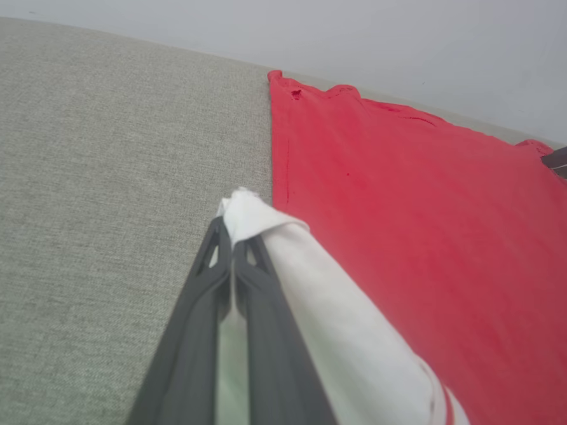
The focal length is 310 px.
Point to a pale wall, then give the depth in mm. (Use "none" if it's out of view.)
Answer:
x=350, y=27, 498 millimetres
Depth estimate for pixel x=229, y=161, please.
Answer:
221 millimetres
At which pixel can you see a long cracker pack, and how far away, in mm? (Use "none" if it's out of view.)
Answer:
none
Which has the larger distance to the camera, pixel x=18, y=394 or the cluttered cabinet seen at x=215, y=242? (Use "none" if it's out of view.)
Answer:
none
Give the depth of pixel x=293, y=23 relative to the camera.
Answer:
488 millimetres
